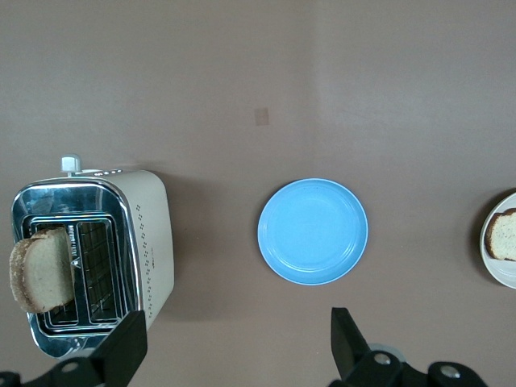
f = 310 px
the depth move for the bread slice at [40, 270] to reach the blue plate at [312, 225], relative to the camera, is farther
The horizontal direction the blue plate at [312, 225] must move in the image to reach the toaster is left.
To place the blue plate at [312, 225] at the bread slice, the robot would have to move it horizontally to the left in the image.
